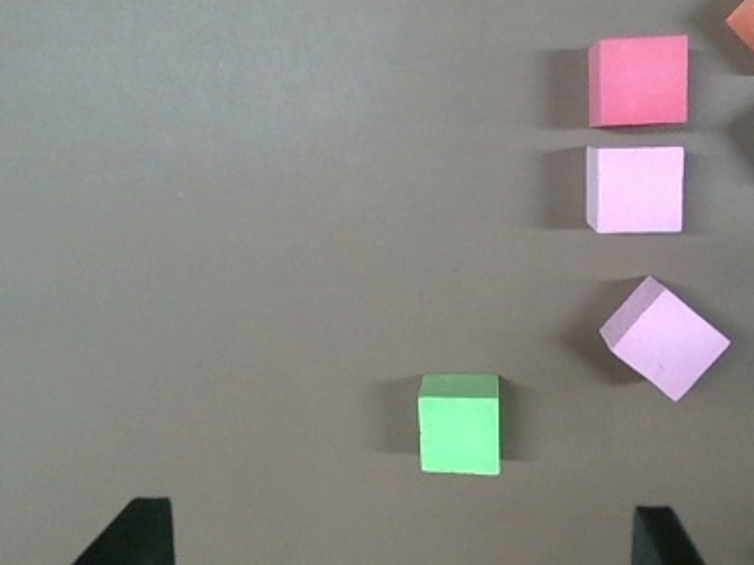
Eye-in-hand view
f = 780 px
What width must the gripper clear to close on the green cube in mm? 58 mm.
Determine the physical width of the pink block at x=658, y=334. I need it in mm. 76 mm.
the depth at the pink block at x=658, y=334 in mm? 564 mm.
